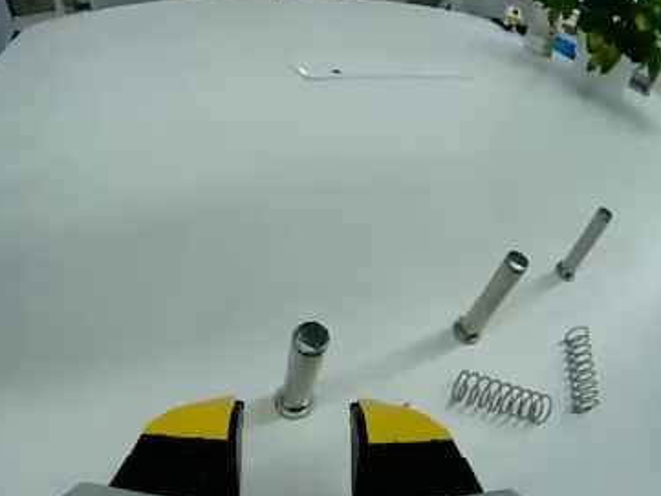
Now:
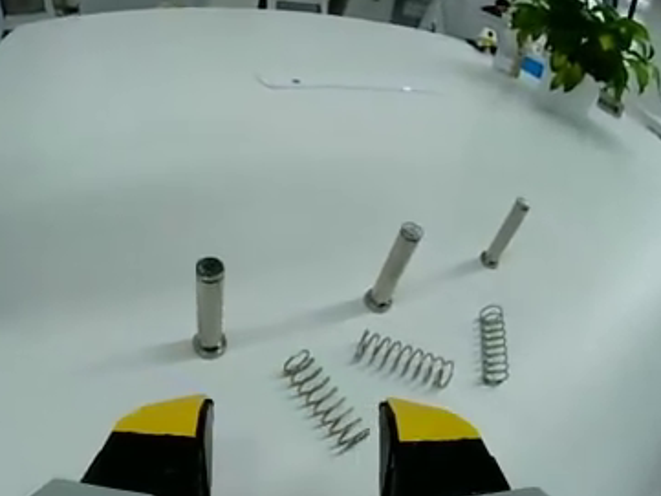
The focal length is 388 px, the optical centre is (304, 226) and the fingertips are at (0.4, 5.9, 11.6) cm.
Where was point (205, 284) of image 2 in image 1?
[304, 355]
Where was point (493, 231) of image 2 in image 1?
[570, 240]
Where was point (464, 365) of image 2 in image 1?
[556, 395]
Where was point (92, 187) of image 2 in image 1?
[122, 206]
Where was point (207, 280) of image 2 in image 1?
[308, 351]
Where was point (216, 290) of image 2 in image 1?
[316, 360]
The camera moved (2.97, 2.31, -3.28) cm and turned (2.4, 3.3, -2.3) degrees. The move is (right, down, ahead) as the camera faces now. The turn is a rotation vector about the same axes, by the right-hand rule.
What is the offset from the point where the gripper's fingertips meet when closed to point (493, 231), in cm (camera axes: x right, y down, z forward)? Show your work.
Same point in image 1: (570, 240)
Lens distortion: too large to triangulate
Depth by eye ≈ 30.5 cm
Right of the camera ≈ 16.2 cm
Down from the camera ≈ 0.4 cm
Offset = (right, down, depth) - fingertips = (16.2, 0.4, 30.5) - (0.4, 5.9, 11.6) = (15.8, -5.5, 18.9) cm
Between the fingers? no
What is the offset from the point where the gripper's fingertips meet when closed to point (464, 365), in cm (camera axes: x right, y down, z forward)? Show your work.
Same point in image 1: (556, 395)
Lens distortion: too large to triangulate
Depth by eye ≈ 19.8 cm
Right of the camera ≈ 9.1 cm
Down from the camera ≈ 7.9 cm
Offset = (right, down, depth) - fingertips = (9.1, 7.9, 19.8) - (0.4, 5.9, 11.6) = (8.7, 2.0, 8.2) cm
Between the fingers? no
